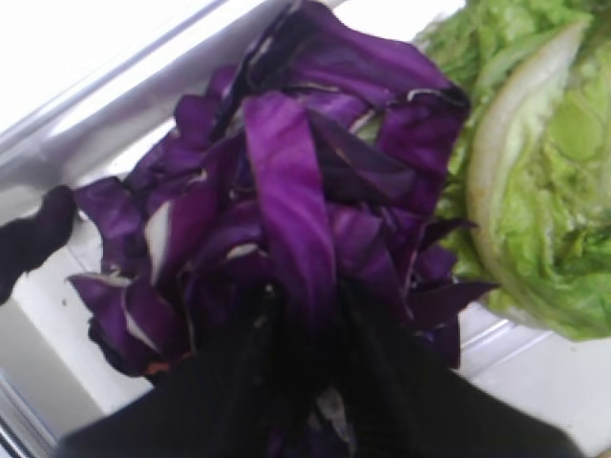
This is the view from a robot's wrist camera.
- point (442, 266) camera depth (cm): 13
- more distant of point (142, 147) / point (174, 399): point (142, 147)
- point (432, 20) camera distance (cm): 13
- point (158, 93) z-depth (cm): 13
